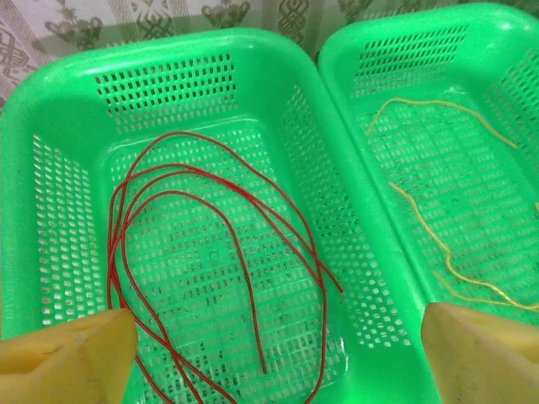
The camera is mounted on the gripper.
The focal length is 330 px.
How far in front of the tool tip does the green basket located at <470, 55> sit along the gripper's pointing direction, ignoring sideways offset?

360 millimetres.

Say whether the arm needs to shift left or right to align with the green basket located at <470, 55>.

Right.

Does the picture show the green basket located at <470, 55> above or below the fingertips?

Above.

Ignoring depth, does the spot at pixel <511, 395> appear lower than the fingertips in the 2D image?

Yes.

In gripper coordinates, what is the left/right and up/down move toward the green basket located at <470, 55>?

235 millimetres right, 61 millimetres up.

